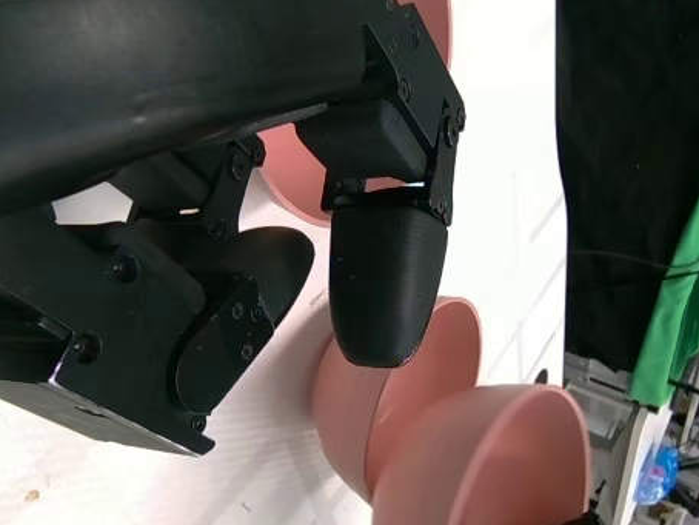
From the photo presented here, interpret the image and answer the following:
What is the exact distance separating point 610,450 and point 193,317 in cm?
149.5

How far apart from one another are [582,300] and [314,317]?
0.855 metres

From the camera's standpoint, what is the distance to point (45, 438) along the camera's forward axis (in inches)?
8.21

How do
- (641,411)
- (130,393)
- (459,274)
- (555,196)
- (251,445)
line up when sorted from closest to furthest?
(130,393)
(251,445)
(459,274)
(555,196)
(641,411)

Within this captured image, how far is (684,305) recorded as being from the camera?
94.9 centimetres

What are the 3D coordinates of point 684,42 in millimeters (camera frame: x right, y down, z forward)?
(424, -279, 742)

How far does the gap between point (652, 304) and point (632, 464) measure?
49.3 cm

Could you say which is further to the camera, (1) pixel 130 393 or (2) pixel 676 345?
(2) pixel 676 345

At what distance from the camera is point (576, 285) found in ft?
3.441

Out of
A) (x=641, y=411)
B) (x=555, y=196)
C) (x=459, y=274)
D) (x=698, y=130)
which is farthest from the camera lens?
(x=641, y=411)

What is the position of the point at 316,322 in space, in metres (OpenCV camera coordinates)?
(-0.017, 0.031, 0.322)

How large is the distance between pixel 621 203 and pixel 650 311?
0.207 meters

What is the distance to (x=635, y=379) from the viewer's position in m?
1.086

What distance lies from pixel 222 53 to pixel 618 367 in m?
1.175

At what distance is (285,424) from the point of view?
1.059ft

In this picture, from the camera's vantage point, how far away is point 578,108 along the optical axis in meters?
0.866

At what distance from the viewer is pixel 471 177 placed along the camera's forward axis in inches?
16.88

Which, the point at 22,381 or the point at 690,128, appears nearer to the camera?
the point at 22,381

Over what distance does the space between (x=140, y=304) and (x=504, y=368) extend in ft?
1.771

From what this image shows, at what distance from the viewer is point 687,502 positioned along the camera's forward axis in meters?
2.724

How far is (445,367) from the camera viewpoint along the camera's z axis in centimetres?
36.6

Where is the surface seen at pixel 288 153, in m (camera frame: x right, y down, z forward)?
(-0.024, -0.044, 0.245)

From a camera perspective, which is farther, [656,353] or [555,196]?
[656,353]
